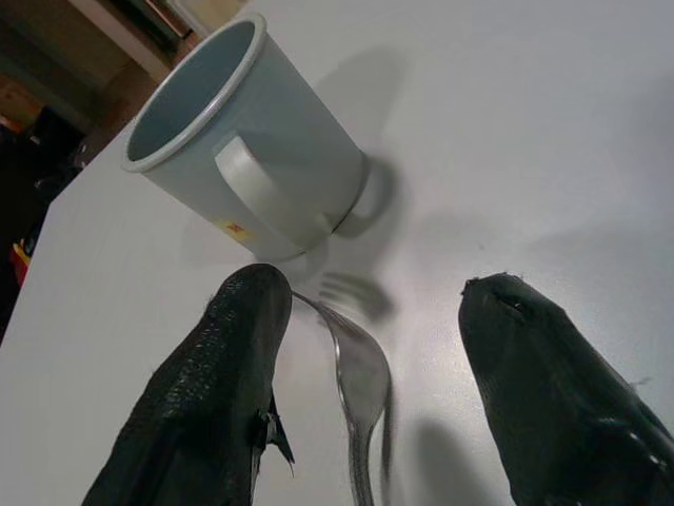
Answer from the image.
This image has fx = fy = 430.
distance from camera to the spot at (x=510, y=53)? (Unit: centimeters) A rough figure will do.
21 cm
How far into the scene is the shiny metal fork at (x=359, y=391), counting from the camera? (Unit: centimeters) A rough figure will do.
15 cm
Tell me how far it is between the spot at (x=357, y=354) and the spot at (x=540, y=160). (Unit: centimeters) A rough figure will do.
10 cm
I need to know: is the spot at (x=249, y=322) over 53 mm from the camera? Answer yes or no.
Yes
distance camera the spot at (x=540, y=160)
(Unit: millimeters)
168 mm
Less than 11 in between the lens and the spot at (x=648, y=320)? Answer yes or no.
Yes
